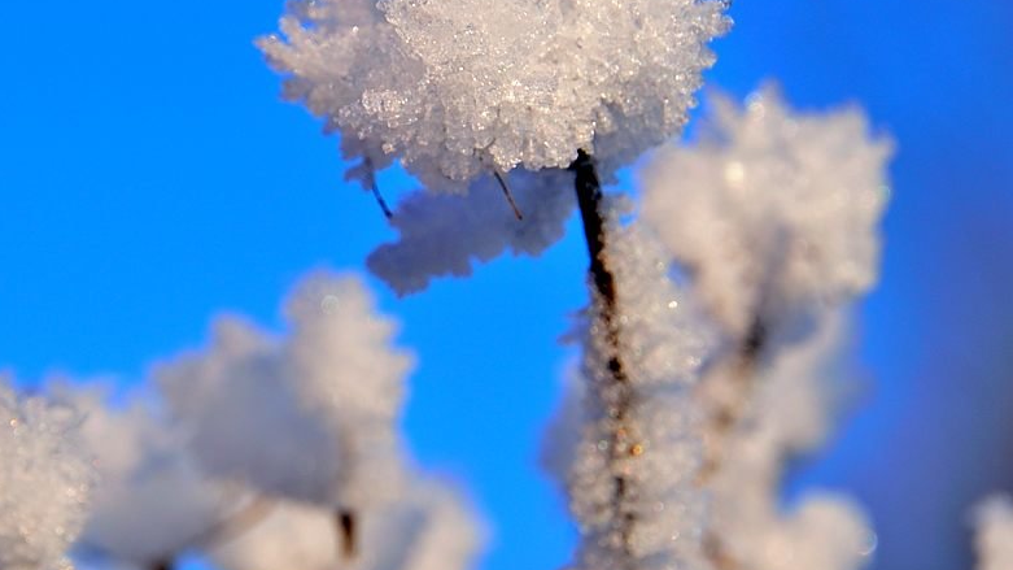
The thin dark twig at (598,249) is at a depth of 2.9 inches.
